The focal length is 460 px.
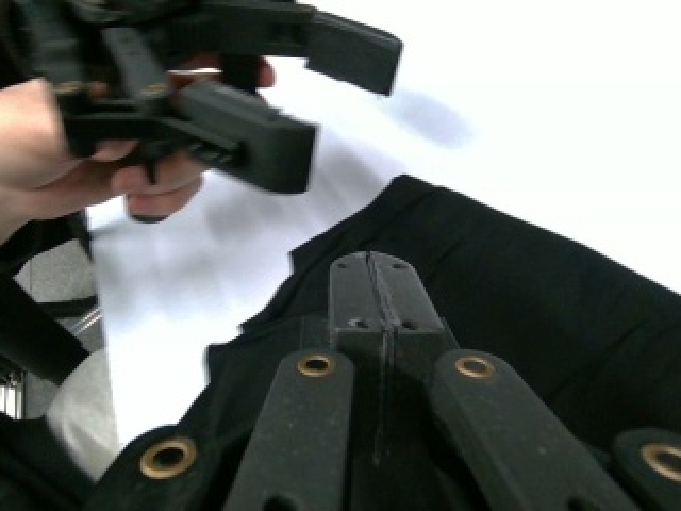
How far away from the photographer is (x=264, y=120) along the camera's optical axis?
5.00 inches

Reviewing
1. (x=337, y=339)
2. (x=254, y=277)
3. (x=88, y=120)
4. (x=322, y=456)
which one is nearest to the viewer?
(x=322, y=456)

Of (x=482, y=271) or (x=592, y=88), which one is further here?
(x=592, y=88)

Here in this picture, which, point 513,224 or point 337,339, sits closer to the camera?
point 337,339

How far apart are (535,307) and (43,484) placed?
33.0 centimetres

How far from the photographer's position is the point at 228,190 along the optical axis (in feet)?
0.993

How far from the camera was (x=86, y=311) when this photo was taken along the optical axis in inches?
52.70

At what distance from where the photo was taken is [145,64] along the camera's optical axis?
14.4cm

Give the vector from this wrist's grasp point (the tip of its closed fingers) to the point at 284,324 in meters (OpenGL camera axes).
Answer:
(-0.028, -0.023, -0.085)

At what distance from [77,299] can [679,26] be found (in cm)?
154.8

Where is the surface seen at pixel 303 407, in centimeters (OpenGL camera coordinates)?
(-0.5, -2.0, -6.0)

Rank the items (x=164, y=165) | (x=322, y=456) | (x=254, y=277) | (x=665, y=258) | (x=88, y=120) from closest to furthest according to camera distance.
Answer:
(x=322, y=456) < (x=88, y=120) < (x=665, y=258) < (x=164, y=165) < (x=254, y=277)

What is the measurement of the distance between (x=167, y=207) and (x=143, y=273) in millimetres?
87

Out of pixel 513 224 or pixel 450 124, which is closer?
pixel 513 224

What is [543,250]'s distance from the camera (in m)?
0.185

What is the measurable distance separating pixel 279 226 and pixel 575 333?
15.9cm

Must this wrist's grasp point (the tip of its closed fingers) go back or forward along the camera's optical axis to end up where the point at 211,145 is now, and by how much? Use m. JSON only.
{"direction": "forward", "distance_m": 0.022}

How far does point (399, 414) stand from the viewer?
79 millimetres

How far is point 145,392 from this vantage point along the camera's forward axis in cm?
23.7

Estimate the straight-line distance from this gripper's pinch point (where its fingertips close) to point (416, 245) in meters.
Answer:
0.100

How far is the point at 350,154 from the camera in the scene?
0.272 meters

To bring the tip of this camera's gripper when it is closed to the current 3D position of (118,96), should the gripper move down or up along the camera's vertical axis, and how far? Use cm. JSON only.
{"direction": "up", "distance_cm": 5.7}

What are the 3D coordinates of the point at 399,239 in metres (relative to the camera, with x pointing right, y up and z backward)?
(0.026, 0.007, -0.212)

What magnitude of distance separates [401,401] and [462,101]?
8.63 inches

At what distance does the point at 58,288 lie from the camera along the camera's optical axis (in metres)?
1.515

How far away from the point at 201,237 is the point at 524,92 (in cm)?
20.3

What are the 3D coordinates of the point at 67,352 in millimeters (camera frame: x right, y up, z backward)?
(-313, -111, -513)
